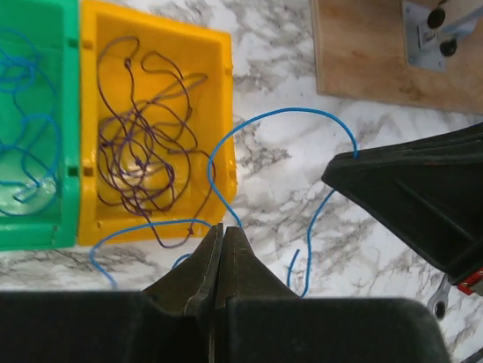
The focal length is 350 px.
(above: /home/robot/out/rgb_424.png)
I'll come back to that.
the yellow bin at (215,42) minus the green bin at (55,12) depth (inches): 2.1
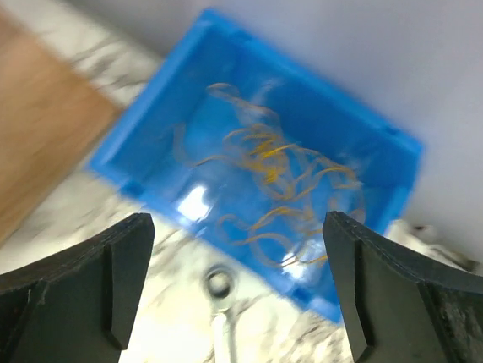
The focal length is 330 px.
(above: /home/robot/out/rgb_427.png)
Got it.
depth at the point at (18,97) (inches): 12.7
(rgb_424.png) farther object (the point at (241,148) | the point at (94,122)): point at (241,148)
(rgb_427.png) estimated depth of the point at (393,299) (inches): 3.2
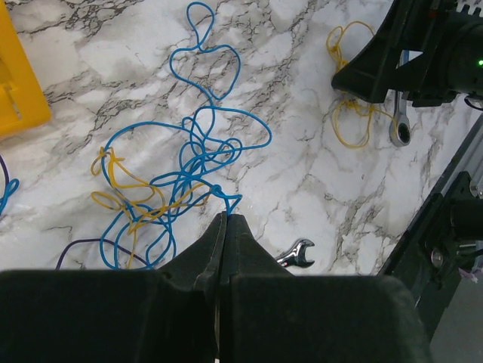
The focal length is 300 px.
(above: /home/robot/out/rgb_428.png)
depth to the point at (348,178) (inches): 14.0
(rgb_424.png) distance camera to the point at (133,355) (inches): 1.2
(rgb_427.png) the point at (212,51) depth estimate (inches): 10.5
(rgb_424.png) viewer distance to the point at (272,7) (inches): 16.7
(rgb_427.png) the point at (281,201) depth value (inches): 13.5
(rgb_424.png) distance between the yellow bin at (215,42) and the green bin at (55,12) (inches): 4.8
